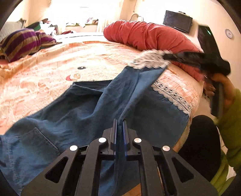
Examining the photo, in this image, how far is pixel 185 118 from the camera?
19.6 cm

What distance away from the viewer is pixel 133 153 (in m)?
0.063

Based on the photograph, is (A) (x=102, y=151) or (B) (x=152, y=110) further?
(B) (x=152, y=110)

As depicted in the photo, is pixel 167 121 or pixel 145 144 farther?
pixel 167 121

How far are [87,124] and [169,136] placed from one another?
158mm

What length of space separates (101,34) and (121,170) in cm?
156.8

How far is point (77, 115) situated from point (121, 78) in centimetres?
11.8

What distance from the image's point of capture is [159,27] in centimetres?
50.4

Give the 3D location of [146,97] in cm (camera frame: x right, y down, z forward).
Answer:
(6.7, -0.5, 22.7)

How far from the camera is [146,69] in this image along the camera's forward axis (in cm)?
22.1

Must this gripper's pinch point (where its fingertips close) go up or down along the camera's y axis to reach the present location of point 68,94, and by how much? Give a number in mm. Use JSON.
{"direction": "up", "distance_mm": 44}

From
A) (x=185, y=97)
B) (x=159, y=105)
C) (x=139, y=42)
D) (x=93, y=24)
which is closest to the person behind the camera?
(x=159, y=105)

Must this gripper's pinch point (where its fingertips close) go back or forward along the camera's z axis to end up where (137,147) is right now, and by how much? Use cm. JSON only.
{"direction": "back", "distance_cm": 6.1}

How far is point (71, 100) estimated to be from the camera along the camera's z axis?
0.164 metres

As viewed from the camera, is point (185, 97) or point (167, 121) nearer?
point (167, 121)

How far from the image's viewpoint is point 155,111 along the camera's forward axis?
0.198 meters

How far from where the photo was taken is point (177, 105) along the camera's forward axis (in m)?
0.231

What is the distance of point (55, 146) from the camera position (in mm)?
95

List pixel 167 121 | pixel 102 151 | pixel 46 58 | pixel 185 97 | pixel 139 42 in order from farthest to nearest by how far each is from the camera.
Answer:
pixel 139 42, pixel 46 58, pixel 185 97, pixel 167 121, pixel 102 151

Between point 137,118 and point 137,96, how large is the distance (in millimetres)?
45

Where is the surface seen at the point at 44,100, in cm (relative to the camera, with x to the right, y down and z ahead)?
(-19.2, 0.3, 17.8)

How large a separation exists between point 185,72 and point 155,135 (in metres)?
0.669

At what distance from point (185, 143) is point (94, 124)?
0.236m

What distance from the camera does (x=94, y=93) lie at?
0.612 feet

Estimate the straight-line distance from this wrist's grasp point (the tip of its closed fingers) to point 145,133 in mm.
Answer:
60

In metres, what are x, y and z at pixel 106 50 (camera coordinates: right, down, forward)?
(-0.084, -0.309, 0.528)

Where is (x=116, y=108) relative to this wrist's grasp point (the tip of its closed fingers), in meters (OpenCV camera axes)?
(-0.005, -0.020, 0.024)
